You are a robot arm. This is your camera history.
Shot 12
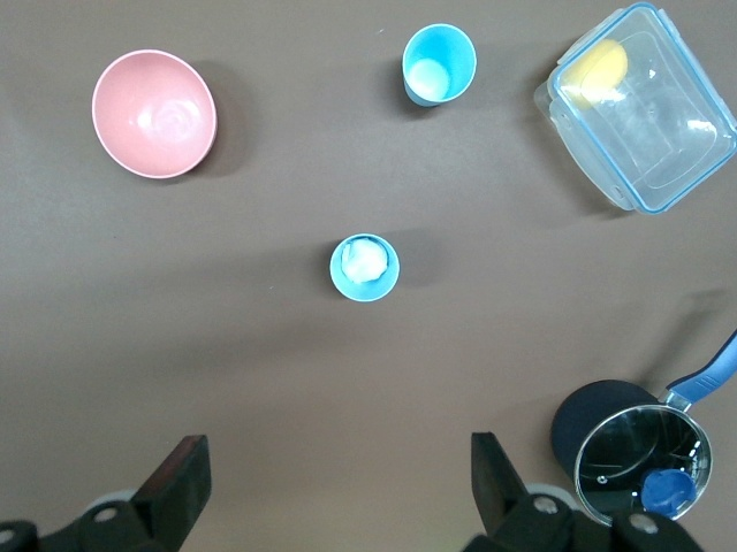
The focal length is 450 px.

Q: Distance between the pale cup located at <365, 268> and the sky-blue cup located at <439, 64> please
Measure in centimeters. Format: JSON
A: {"estimate_cm": 25.9}
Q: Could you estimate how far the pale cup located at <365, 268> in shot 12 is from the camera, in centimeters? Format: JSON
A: {"estimate_cm": 56.4}
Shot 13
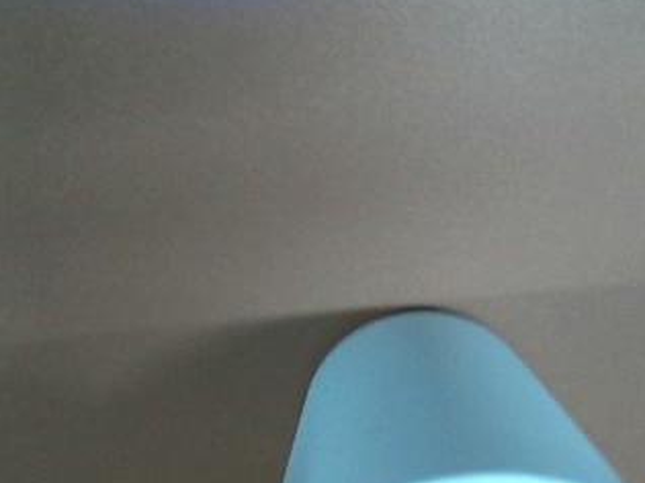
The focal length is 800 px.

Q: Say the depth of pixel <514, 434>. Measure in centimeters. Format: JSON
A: {"estimate_cm": 13.2}
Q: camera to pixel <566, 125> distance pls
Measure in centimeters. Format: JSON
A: {"estimate_cm": 18.3}
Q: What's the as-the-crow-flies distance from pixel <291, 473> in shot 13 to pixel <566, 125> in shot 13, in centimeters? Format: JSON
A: {"estimate_cm": 9.9}
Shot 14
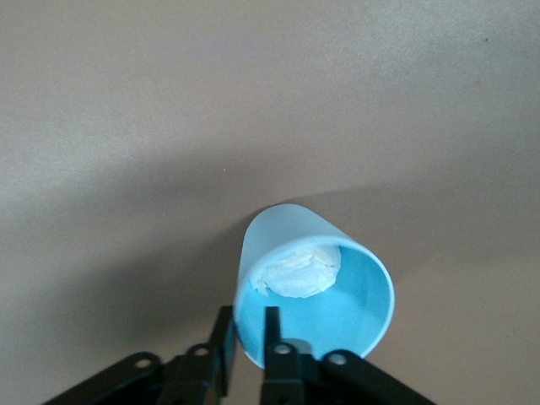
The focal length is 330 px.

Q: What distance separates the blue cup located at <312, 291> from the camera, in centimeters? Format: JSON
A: {"estimate_cm": 19.1}
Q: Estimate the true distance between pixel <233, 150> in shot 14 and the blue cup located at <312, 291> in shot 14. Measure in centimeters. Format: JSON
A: {"estimate_cm": 10.1}
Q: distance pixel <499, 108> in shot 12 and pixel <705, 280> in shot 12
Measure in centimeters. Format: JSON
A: {"estimate_cm": 35.9}
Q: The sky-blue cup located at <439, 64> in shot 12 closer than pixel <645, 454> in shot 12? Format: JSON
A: {"estimate": true}
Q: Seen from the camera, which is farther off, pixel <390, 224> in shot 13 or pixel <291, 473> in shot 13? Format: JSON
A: {"estimate": "pixel <390, 224> in shot 13"}
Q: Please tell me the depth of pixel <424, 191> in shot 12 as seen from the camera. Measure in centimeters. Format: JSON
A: {"estimate_cm": 56.0}
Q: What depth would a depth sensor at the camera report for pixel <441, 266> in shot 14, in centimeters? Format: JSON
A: {"estimate_cm": 23.0}
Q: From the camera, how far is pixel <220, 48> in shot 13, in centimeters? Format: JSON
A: {"estimate_cm": 17.5}
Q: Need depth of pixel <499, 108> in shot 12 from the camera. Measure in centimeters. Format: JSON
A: {"estimate_cm": 54.2}
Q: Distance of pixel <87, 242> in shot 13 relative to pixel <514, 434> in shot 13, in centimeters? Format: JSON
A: {"estimate_cm": 10.9}
